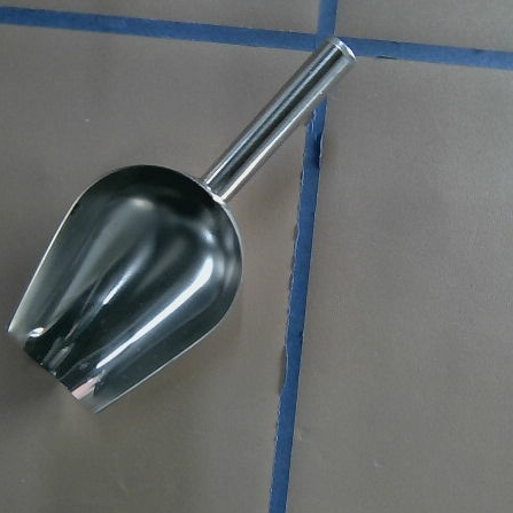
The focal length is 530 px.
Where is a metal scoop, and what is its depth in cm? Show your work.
Pixel: (137, 278)
Opposite edges: (42, 367), (353, 56)
Span in the image = √((353 - 42)² + (367 - 56)²) = 440 px
Actual span ≈ 23.5 cm
Depth = focal length × actual span / span in the image = 530 × 23.5 / 440 = 28.3 cm
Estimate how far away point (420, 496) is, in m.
0.316
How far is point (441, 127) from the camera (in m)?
0.307
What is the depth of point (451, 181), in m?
0.308
